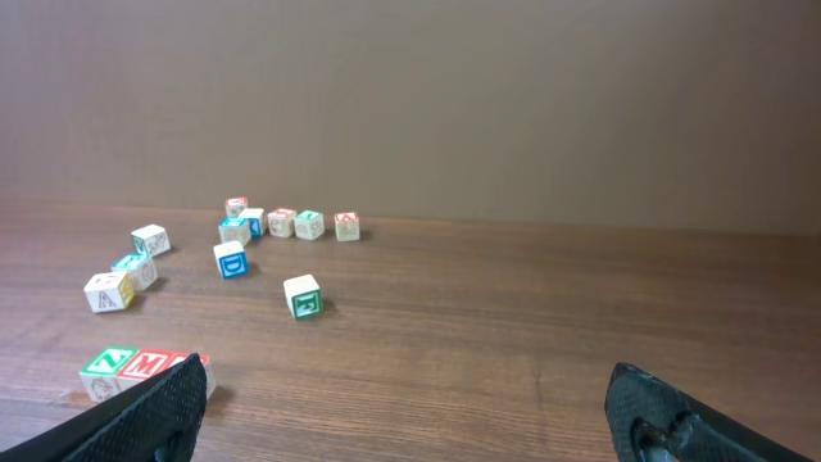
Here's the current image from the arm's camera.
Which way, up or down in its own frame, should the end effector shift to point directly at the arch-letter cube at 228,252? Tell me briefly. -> Move down.
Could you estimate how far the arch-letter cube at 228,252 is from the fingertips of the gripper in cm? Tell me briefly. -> Around 43.6 centimetres to the arch-letter cube at 228,252.
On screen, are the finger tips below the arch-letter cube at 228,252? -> Yep.
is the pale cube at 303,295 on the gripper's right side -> Nope
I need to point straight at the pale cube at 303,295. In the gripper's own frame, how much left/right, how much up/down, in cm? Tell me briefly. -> Shift 10.3 centimetres to the left and 15.7 centimetres down.
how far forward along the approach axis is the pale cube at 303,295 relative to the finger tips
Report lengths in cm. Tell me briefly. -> It's 27.2 centimetres.
